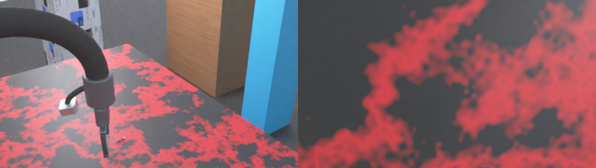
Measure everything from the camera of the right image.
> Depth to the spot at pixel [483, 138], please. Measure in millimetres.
170 millimeters
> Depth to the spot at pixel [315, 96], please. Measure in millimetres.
136 millimeters
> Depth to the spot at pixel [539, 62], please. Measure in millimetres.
169 millimeters
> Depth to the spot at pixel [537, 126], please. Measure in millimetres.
178 millimeters
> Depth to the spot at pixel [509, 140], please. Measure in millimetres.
175 millimeters
